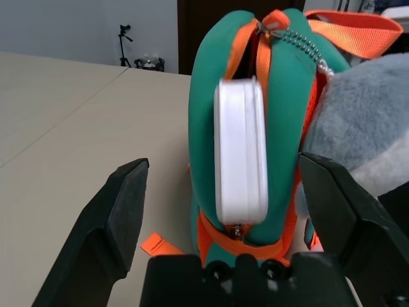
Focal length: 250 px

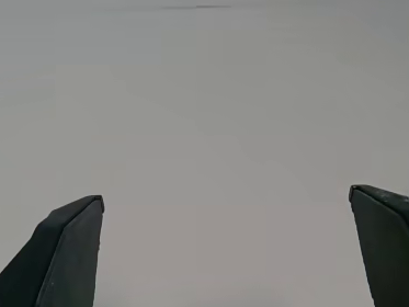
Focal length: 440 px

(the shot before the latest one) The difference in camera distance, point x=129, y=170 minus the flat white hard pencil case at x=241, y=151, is -44 millimeters.
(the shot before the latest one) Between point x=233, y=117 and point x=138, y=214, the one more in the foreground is point x=138, y=214.
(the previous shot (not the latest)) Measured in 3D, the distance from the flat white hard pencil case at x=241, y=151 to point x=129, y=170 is 68 millimeters.
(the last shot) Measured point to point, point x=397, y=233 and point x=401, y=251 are 4 millimeters apart.
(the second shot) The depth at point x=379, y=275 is 103 millimeters.
